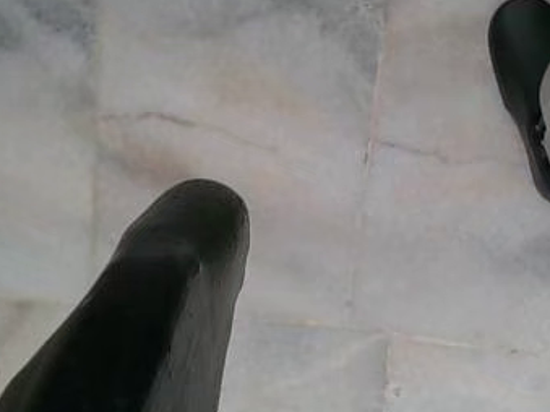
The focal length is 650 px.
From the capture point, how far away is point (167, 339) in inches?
2.62

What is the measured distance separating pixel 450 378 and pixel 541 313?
102mm

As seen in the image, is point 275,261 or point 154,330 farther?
point 275,261

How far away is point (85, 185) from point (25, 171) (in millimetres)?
58

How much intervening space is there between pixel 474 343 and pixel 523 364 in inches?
1.87

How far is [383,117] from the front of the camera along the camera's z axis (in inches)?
21.31

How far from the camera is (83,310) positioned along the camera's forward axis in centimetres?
7.1

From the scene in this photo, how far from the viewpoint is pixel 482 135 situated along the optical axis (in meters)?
0.527

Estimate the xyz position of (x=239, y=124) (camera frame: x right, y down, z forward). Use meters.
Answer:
(-0.029, -0.070, 0.569)

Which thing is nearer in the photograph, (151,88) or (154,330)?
(154,330)

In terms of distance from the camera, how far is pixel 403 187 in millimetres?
552

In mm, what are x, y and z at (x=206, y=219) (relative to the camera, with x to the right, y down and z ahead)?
(-9, 2, 90)

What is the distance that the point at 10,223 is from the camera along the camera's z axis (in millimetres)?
641

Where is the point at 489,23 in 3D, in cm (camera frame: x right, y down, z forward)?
(17.2, -14.7, 50.4)

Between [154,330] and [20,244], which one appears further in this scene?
[20,244]

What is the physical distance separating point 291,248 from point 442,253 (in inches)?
5.24

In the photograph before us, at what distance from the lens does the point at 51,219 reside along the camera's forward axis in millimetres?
631

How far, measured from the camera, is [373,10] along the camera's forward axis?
523mm

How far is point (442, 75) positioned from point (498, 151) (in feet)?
0.261

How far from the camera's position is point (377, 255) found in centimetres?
57.2

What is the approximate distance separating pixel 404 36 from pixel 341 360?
0.968ft
